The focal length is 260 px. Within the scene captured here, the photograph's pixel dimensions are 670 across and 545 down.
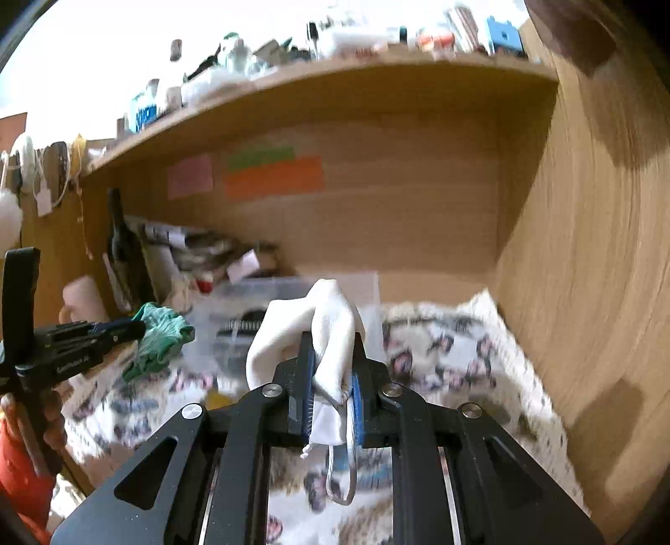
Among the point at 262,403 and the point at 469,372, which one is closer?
the point at 262,403

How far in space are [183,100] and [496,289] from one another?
0.559 m

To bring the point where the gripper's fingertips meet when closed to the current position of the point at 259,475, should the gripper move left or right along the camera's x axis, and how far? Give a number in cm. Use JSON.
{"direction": "left", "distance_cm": 1.7}

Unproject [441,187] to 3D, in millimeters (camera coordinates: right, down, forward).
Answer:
(193, -155, 393)

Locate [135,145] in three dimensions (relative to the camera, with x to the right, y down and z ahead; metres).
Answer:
(-0.280, -0.192, 0.259)

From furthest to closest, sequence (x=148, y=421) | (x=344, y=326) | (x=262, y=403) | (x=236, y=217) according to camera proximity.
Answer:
(x=236, y=217) → (x=148, y=421) → (x=344, y=326) → (x=262, y=403)

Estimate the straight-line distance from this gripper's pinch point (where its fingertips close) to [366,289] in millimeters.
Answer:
270

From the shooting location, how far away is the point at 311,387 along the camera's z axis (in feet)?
0.284

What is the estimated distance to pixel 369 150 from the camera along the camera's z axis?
0.399 meters

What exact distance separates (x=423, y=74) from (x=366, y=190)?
24.8 centimetres

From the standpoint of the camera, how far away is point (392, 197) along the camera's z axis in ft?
1.387

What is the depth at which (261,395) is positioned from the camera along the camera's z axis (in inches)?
2.91

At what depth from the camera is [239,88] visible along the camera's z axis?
204 mm

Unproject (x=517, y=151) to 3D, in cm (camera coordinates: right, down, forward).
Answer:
(27.4, -18.3, 26.6)

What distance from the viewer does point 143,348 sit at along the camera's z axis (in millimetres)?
184

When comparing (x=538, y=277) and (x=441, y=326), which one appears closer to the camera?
(x=538, y=277)

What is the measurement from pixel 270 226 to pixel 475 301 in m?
0.402

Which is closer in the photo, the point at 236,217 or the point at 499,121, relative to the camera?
the point at 499,121

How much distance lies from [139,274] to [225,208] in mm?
227

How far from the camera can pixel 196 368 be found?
30.3cm

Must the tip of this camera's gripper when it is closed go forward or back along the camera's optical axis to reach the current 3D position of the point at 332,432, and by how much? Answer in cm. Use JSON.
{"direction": "back", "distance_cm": 2.4}

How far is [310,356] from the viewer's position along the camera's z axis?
3.90 inches

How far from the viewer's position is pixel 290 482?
0.166 metres

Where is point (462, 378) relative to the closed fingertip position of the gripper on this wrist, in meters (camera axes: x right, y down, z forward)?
(0.156, 0.082, 0.129)

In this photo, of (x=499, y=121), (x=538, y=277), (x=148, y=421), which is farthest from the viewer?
(x=499, y=121)

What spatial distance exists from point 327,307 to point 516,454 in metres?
0.094

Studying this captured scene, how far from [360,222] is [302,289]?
0.524ft
